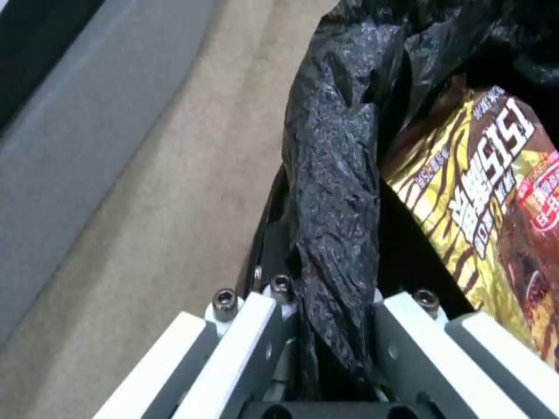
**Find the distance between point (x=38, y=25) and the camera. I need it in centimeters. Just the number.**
30.1

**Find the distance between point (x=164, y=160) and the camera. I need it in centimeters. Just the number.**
53.3

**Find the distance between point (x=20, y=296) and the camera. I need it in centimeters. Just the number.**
39.6

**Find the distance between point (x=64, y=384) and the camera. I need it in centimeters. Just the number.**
38.3

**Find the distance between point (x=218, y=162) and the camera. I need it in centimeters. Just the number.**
53.8

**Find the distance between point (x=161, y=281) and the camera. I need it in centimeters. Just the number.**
44.3

